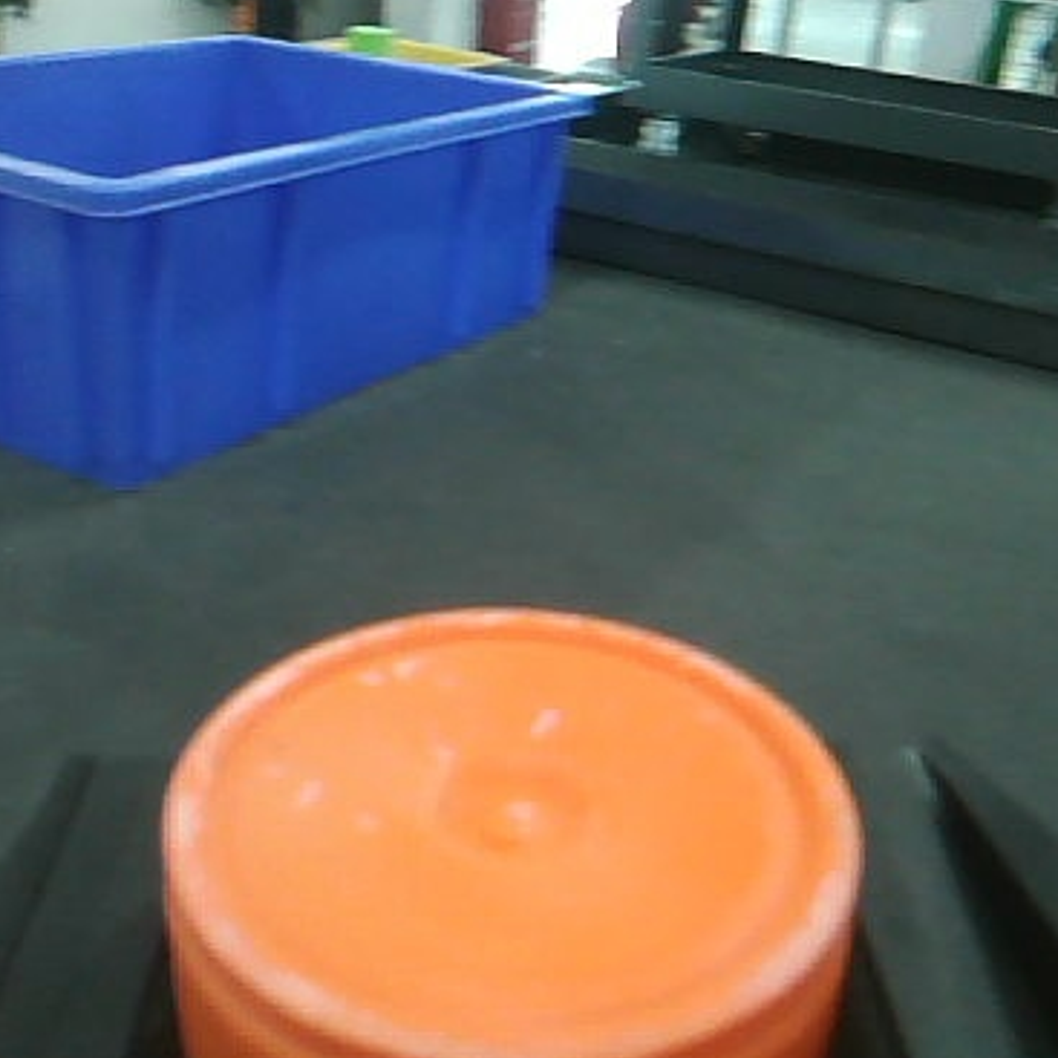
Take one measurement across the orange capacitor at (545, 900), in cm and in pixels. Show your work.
Actual size ≈ 4.2 cm
Endpoints: (165, 900), (860, 900)
Size in pixels = 860 - 165 = 695 px
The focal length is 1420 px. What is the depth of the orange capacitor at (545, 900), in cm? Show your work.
Distance = focal length * actual size / size in pixels = 1420 * 4.2 / 695 = 8.6 cm
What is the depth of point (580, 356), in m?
1.02
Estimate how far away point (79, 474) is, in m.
0.79
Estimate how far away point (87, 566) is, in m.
0.70
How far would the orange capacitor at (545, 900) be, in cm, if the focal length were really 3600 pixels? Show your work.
Distance = focal length * actual size / size in pixels = 3600 * 4.2 / 695 = 21.8 cm
